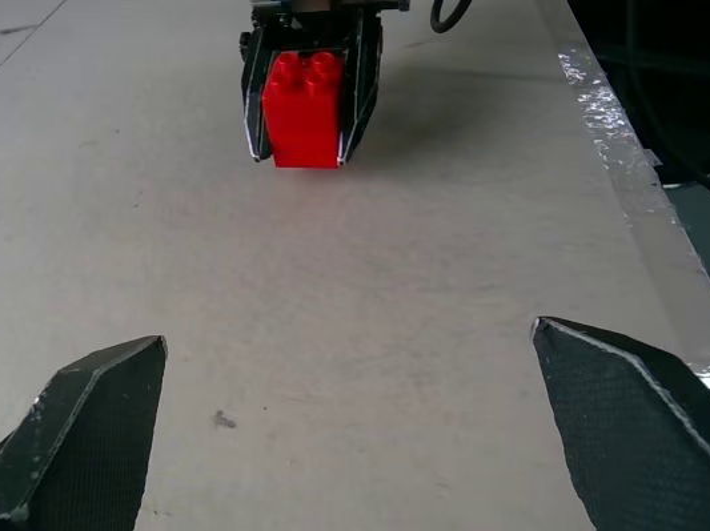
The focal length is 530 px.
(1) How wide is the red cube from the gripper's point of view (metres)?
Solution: 0.033
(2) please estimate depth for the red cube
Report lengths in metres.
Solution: 0.220
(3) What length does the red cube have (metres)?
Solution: 0.047
